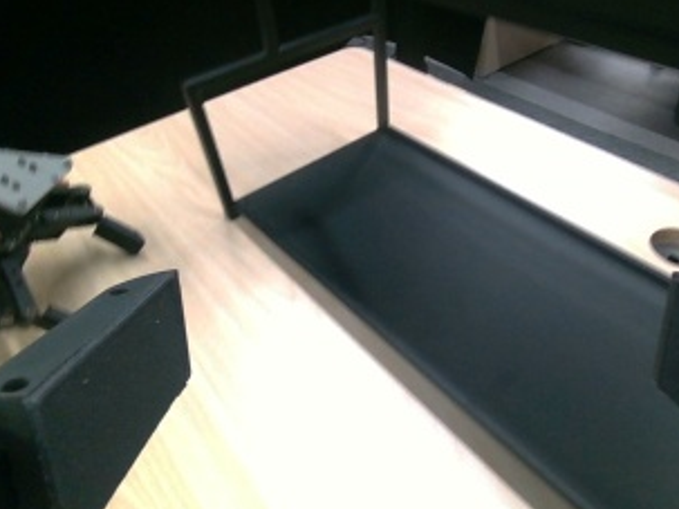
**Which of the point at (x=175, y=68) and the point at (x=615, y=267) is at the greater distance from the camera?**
The point at (x=175, y=68).

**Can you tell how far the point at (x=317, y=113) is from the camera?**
56.6 cm.

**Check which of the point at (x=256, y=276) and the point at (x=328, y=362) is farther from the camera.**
The point at (x=256, y=276).

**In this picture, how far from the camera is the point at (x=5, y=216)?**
33.9 cm.

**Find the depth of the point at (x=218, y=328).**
34.2 cm.

